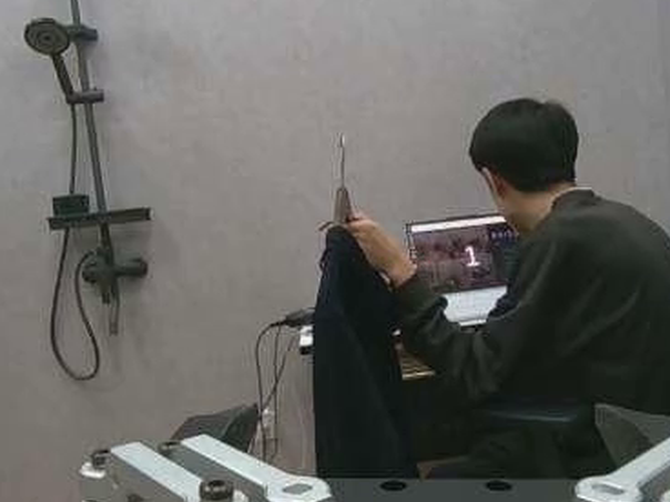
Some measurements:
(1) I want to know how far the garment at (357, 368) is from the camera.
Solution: 102 cm
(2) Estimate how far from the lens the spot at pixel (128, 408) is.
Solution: 234 cm
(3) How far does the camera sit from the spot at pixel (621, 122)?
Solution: 230 cm
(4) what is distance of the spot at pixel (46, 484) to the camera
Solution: 236 cm
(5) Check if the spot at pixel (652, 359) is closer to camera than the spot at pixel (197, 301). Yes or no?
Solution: Yes
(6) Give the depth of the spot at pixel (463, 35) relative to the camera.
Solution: 227 cm
